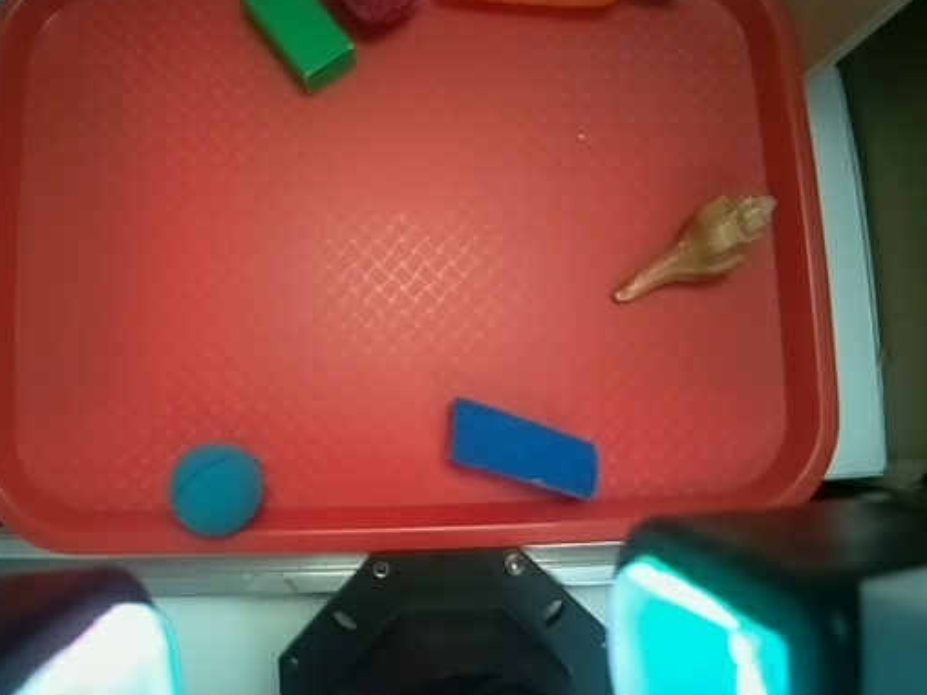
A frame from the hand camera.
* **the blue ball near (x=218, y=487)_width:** 4 centimetres
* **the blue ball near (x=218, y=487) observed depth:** 27 centimetres
